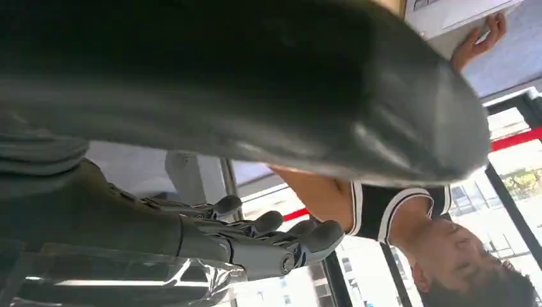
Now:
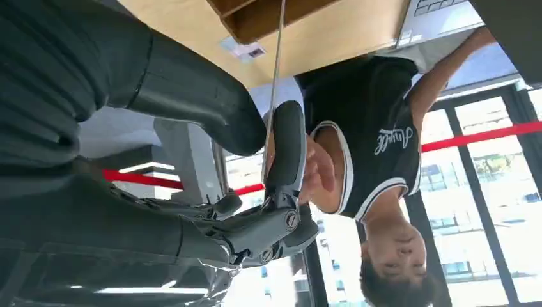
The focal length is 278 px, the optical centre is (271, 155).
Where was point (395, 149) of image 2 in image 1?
hidden
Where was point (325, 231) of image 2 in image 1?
[351, 268]
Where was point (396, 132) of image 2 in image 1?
hidden
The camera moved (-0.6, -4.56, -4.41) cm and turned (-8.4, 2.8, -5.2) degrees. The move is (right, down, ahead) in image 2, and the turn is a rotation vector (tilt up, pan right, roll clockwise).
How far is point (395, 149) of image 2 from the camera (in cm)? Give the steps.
In image 1: hidden, so can't triangulate
Depth ≈ 70.6 cm
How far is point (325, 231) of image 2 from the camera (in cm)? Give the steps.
In image 1: (351, 268)
Lens distortion: small
Without the rotation = (351, 268) rotated by (8.4, -2.8, 5.2) degrees = (325, 228)
Parallax in y = 228 - 231 = -3 px, too small to triangulate
Depth ≈ 350.5 cm
